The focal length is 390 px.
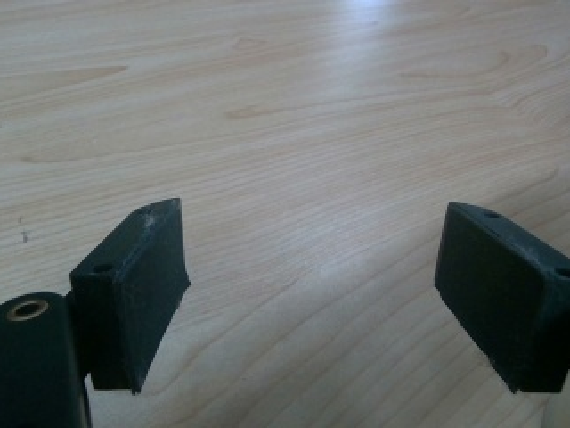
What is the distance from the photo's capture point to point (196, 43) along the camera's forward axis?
226 mm

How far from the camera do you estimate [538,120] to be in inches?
9.14

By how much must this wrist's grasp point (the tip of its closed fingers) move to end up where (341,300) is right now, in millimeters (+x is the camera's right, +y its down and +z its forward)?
(14, 24, 29)

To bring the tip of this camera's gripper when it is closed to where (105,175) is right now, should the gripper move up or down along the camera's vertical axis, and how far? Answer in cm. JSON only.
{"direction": "up", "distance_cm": 2.4}

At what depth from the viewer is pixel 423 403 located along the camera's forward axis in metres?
0.13

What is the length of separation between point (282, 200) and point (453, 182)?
0.09 meters

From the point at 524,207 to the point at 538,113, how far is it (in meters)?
0.09

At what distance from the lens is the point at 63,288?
0.13 metres

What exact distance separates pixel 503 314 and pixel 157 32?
0.752ft

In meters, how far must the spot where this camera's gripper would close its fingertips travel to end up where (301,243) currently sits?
0.04

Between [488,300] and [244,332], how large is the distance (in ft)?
0.25

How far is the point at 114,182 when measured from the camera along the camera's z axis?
0.16 meters

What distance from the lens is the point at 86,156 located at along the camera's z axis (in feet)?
0.54

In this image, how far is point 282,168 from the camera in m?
0.18

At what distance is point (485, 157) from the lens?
0.20 metres

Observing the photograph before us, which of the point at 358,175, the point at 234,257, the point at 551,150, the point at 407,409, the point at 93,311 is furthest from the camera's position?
the point at 551,150

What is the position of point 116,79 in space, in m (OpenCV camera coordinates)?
(-0.087, -0.069, 0.197)

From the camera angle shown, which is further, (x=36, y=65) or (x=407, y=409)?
(x=36, y=65)

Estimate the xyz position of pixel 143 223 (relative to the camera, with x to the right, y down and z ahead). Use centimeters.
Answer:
(-3.1, 0.2, 8.4)

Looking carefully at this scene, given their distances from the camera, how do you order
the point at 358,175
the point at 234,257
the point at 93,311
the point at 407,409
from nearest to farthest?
the point at 93,311, the point at 407,409, the point at 234,257, the point at 358,175

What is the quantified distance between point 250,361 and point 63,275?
0.233 ft

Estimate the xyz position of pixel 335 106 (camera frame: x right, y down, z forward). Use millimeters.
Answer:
(27, -58, 210)

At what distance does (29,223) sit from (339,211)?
0.12m

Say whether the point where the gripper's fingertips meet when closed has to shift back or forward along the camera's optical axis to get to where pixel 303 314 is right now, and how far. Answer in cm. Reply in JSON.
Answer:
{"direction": "forward", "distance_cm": 2.4}

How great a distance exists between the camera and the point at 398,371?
131 millimetres

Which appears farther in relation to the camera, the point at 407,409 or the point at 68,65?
the point at 68,65

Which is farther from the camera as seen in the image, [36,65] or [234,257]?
[36,65]
